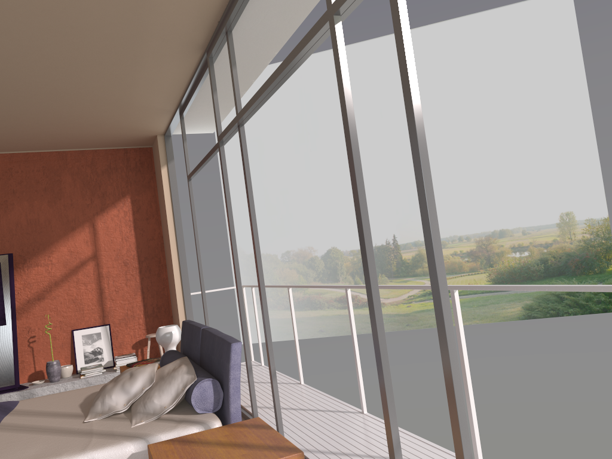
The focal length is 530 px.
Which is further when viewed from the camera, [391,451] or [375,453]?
[375,453]

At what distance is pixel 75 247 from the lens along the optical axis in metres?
6.87

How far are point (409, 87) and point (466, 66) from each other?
21.9 meters

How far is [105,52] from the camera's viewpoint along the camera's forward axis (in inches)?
165

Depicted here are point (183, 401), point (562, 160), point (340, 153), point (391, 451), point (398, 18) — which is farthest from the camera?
point (340, 153)

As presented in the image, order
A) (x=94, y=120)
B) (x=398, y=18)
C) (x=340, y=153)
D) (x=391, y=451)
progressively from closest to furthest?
(x=398, y=18) → (x=391, y=451) → (x=94, y=120) → (x=340, y=153)

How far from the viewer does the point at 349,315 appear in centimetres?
419

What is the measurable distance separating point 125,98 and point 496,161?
18.9 metres

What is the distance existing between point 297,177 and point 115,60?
65.0 feet

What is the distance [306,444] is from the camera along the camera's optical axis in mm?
3644

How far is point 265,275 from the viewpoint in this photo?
24524 millimetres

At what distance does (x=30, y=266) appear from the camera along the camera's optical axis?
262 inches

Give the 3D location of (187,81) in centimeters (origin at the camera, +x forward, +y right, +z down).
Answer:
(506, -113, -141)

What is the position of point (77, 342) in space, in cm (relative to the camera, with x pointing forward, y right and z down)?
(674, -290, 144)

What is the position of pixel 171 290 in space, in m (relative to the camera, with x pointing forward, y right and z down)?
(7.12, -1.81, 0.82)

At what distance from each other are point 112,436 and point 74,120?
409cm

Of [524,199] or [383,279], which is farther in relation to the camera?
[383,279]

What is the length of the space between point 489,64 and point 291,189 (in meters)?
9.85

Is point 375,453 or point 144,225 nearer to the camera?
point 375,453

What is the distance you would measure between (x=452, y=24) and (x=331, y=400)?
2105cm

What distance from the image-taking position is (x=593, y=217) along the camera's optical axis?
2052cm

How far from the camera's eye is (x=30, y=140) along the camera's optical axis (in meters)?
6.33

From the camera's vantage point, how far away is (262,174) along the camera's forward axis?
24.6 meters
